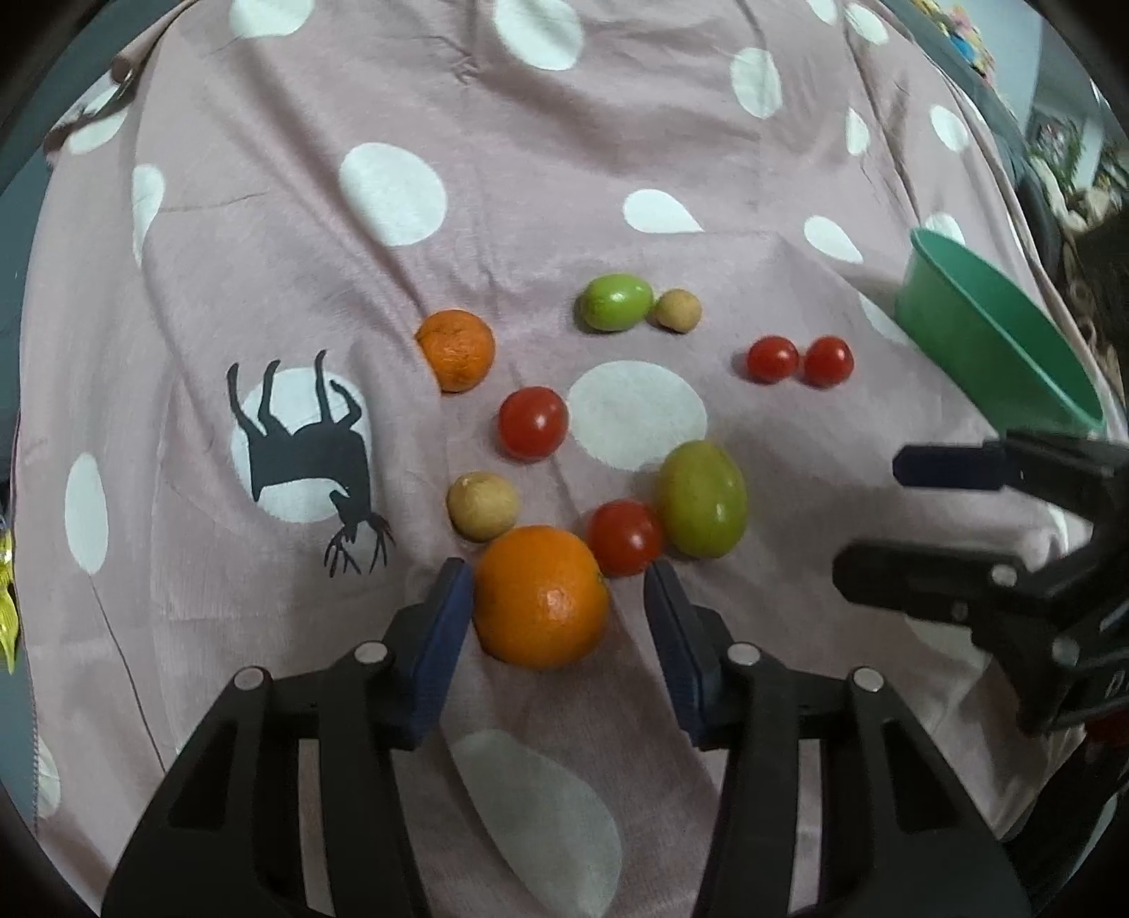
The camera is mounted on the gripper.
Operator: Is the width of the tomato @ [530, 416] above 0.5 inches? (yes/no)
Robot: yes
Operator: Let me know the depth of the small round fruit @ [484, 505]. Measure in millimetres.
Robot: Roughly 156 millimetres from the viewpoint.
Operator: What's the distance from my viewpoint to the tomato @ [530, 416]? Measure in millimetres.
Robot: About 176 millimetres.
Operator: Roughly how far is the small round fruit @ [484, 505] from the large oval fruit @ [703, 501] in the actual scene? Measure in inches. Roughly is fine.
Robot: Roughly 3 inches in a straight line.
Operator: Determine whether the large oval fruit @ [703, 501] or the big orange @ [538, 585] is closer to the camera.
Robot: It's the big orange.
